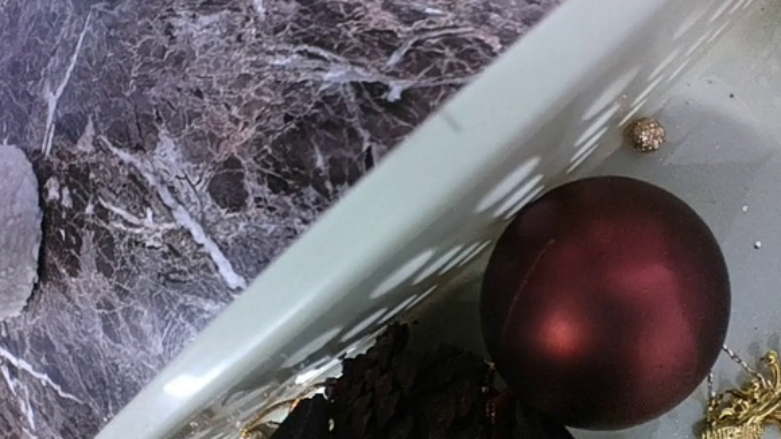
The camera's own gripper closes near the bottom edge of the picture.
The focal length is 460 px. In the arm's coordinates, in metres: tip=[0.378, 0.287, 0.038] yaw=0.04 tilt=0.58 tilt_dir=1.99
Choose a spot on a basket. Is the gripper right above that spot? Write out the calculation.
Basket: at (776, 50)
Spot straight below the gripper: (420, 420)
Gap right in the picture: about 0.097 m
Gap up in the picture: about 0.089 m
Picture right, in the arm's axes = (cos(yaw), sin(yaw)) = (cos(0.04), sin(0.04)) = (0.999, 0.040)
Picture up, in the arm's axes = (-sin(yaw), cos(yaw)) = (-0.040, 0.999)
Move = gap right * picture right + gap up * picture up = 0.097 * (0.999, 0.040) + 0.089 * (-0.040, 0.999) = (0.093, 0.093) m
Goal = tip + move = (0.378, 0.287) + (0.093, 0.093) = (0.471, 0.380) m
Distance to move = sqrt(0.093^2 + 0.093^2) = 0.132 m
Lined up (within 0.02 m)? 0.132 >= 0.02, so no
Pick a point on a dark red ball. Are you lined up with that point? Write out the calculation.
Dark red ball: at (606, 286)
Spot straight below the gripper: (420, 420)
Gap right in the picture: about 0.035 m
Gap up in the picture: about 0.034 m
Picture right, in the arm's axes = (cos(yaw), sin(yaw)) = (cos(0.04), sin(0.04)) = (0.999, 0.040)
Picture up, in the arm's axes = (-sin(yaw), cos(yaw)) = (-0.040, 0.999)
Move = gap right * picture right + gap up * picture up = 0.035 * (0.999, 0.040) + 0.034 * (-0.040, 0.999) = (0.034, 0.035) m
Goal = tip + move = (0.378, 0.287) + (0.034, 0.035) = (0.412, 0.322) m
Distance to move = sqrt(0.034^2 + 0.035^2) = 0.049 m
Lined up (within 0.02 m)? 0.049 >= 0.02, so no
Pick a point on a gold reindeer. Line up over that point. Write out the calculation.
Gold reindeer: at (741, 414)
Spot straight below the gripper: (420, 420)
Gap right in the picture: about 0.083 m
Gap up in the picture: about -0.009 m
Picture right, in the arm's axes = (cos(yaw), sin(yaw)) = (cos(0.04), sin(0.04)) = (0.999, 0.040)
Picture up, in the arm's axes = (-sin(yaw), cos(yaw)) = (-0.040, 0.999)
Move = gap right * picture right + gap up * picture up = 0.083 * (0.999, 0.040) + (-0.009) * (-0.040, 0.999) = (0.083, -0.006) m
Goal = tip + move = (0.378, 0.287) + (0.083, -0.006) = (0.461, 0.281) m
Distance to move = sqrt(0.083^2 + (-0.006)^2) = 0.083 m
Lined up before the move (within 0.02 m)? 0.083 >= 0.02, so no
